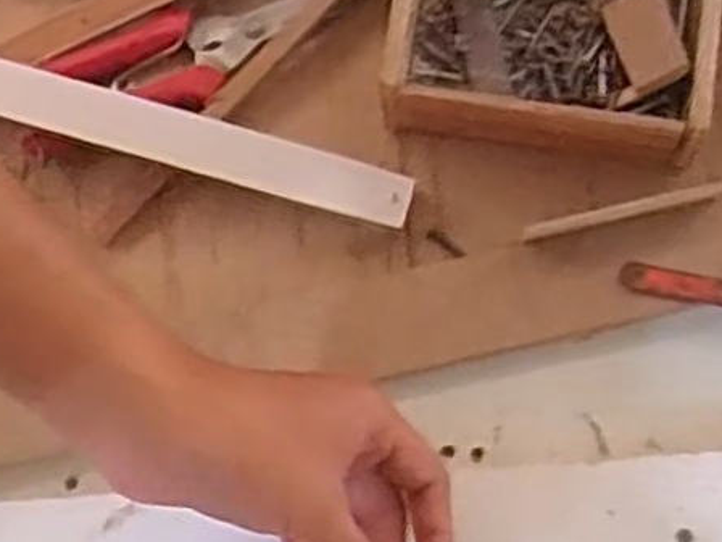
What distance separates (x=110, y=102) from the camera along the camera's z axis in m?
0.518

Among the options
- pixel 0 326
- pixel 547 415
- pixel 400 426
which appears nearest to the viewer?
pixel 0 326

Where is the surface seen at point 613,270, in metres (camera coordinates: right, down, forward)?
(0.110, 0.000, 0.487)

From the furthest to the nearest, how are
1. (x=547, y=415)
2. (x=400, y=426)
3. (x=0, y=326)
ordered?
(x=547, y=415), (x=400, y=426), (x=0, y=326)

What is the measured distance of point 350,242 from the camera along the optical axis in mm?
527

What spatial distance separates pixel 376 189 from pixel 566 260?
0.302ft

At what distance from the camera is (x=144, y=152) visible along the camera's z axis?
51.6 cm

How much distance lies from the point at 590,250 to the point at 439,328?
7.5 centimetres

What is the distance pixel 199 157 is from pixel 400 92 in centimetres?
9.7

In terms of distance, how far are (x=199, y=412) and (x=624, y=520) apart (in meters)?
0.184

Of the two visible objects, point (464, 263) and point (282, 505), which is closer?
point (282, 505)

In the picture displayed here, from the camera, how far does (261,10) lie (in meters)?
0.554

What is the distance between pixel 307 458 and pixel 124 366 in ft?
0.223

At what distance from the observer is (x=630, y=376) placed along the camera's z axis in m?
0.482

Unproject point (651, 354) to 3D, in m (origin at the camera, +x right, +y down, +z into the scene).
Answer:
(0.125, 0.036, 0.482)

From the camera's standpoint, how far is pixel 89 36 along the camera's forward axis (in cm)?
54.8

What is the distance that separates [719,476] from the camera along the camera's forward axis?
0.452 m

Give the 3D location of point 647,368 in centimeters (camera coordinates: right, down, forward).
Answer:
(12.3, 4.2, 48.2)

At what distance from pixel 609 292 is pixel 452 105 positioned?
10.8 cm

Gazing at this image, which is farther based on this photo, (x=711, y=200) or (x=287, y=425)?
(x=711, y=200)

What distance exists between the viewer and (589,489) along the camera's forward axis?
455 mm

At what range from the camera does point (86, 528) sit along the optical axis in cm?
47.1

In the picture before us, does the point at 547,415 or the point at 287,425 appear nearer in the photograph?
the point at 287,425
